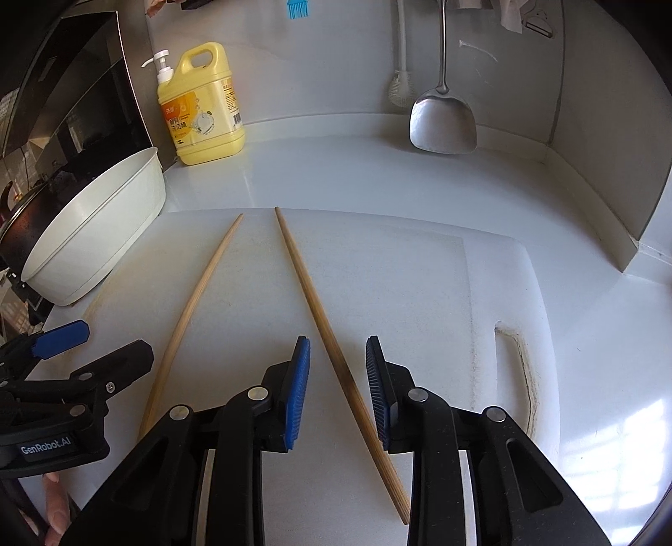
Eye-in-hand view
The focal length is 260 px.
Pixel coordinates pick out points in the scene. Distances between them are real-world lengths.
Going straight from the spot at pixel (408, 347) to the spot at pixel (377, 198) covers 0.16 m.
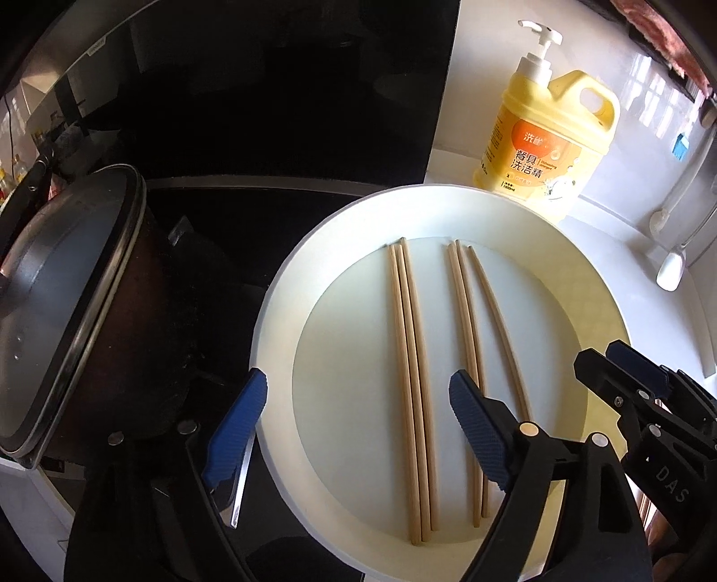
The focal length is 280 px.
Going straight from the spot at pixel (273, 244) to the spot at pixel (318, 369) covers 0.15 m.
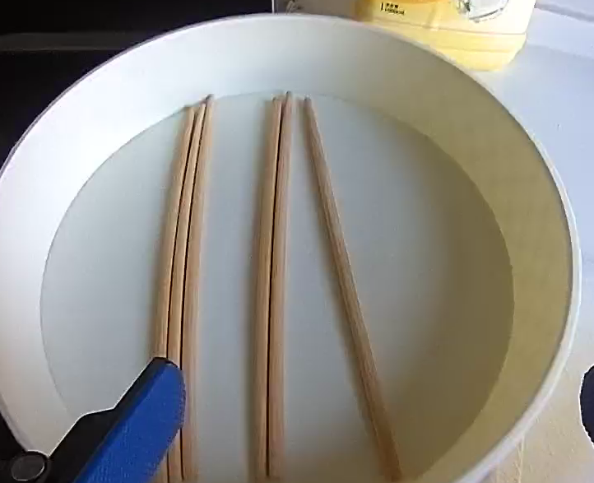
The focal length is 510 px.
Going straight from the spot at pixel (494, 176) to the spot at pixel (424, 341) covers 0.11 m.
